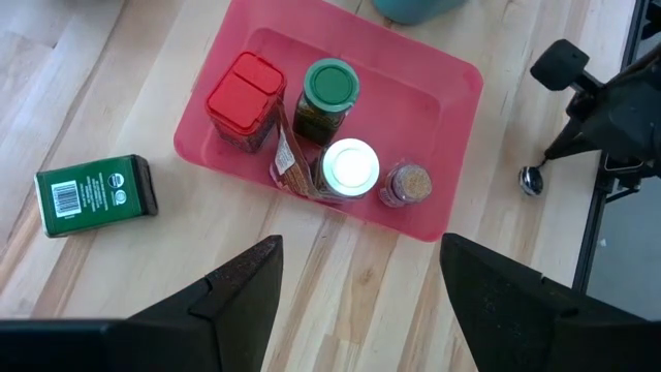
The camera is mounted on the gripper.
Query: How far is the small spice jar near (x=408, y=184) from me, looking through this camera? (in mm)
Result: 317 millimeters.
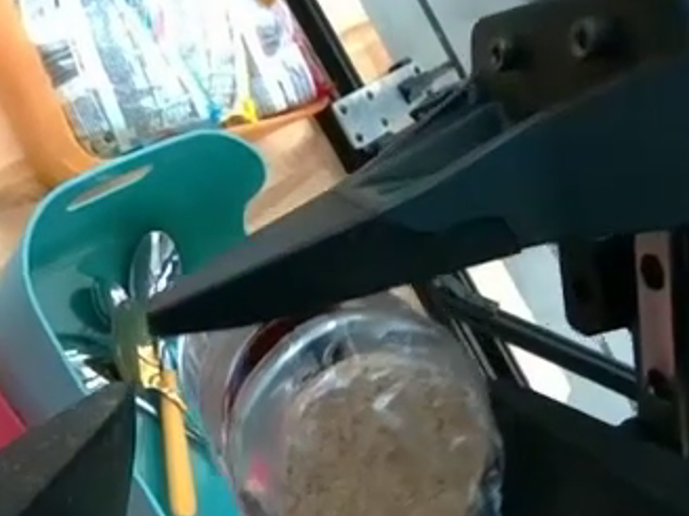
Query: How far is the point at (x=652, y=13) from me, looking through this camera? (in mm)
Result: 80 millimeters.
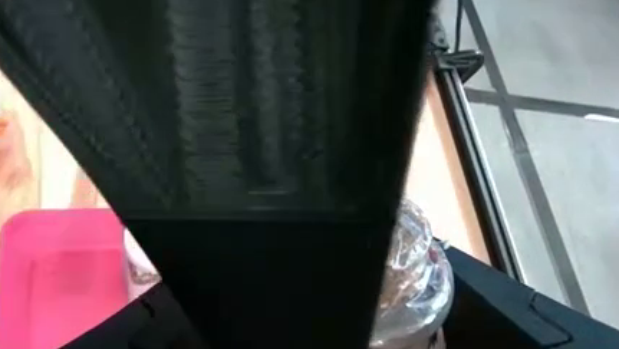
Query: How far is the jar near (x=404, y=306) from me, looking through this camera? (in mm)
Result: 69 millimeters.
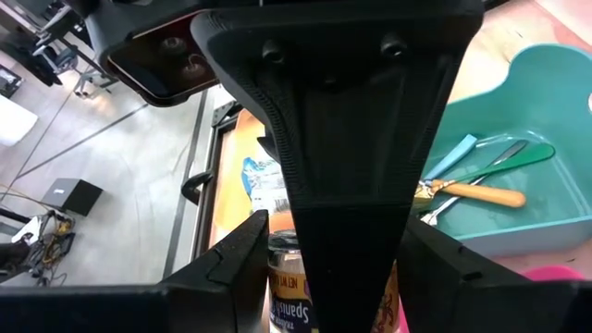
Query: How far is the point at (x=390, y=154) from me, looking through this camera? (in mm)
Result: 67 millimeters.
